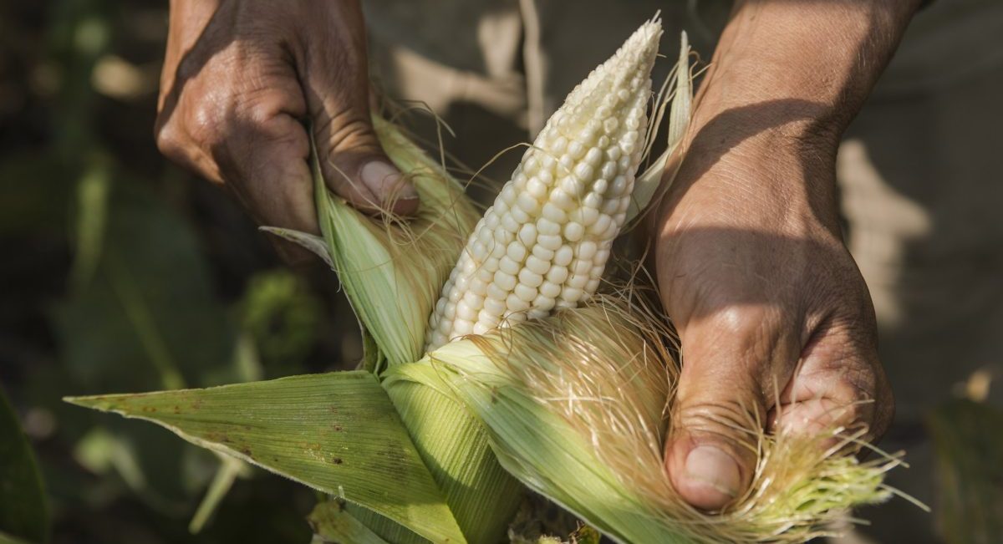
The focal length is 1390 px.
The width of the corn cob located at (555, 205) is 1.4 inches.
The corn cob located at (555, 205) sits 15.8 inches from the camera.
